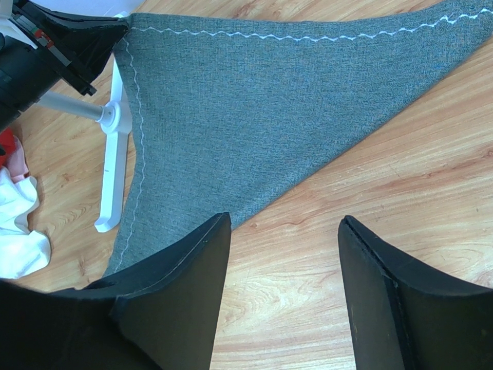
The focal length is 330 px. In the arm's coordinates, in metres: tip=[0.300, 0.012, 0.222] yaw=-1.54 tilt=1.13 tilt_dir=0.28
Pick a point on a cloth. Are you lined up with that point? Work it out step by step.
Cloth: at (158, 58)
Spot straight below the gripper: (386, 235)
Offset right in the image ≈ -0.278 m
Offset up in the image ≈ 0.246 m
Image right, in the arm's axes = (cos(yaw), sin(yaw)) = (cos(-1.54), sin(-1.54)) = (0.031, -1.000)
Image up, in the arm's axes = (-sin(yaw), cos(yaw)) = (1.000, 0.031)
Move = offset right × image right + offset up × image up = -0.278 × (0.031, -1.000) + 0.246 × (1.000, 0.031) = (0.237, 0.286) m
New position = tip + move = (0.300, 0.012) + (0.237, 0.286) = (0.537, 0.298) m
Length of the move = √(0.237² + 0.286²) = 0.371 m
Lined up (within 0.02 m)? 0.371 ≥ 0.02, so no
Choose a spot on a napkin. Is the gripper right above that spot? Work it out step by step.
Napkin: at (268, 108)
Spot straight below the gripper: (386, 235)
Offset right in the image ≈ -0.133 m
Offset up in the image ≈ 0.161 m
Image right, in the arm's axes = (cos(yaw), sin(yaw)) = (cos(-1.54), sin(-1.54)) = (0.031, -1.000)
Image up, in the arm's axes = (-sin(yaw), cos(yaw)) = (1.000, 0.031)
Move = offset right × image right + offset up × image up = -0.133 × (0.031, -1.000) + 0.161 × (1.000, 0.031) = (0.157, 0.138) m
New position = tip + move = (0.300, 0.012) + (0.157, 0.138) = (0.457, 0.150) m
Length of the move = √(0.157² + 0.138²) = 0.209 m
Lined up (within 0.02 m)? 0.209 ≥ 0.02, so no
